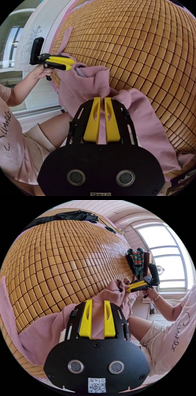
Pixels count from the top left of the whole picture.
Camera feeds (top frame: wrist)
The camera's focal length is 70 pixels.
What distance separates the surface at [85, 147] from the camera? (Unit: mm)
Looks like 47 millimetres.
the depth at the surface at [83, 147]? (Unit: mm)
Somewhere near 47 millimetres.
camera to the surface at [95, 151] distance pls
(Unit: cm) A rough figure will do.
About 4 centimetres.
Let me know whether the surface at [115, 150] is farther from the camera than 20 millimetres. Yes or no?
Yes.
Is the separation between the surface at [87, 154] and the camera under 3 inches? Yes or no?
Yes.
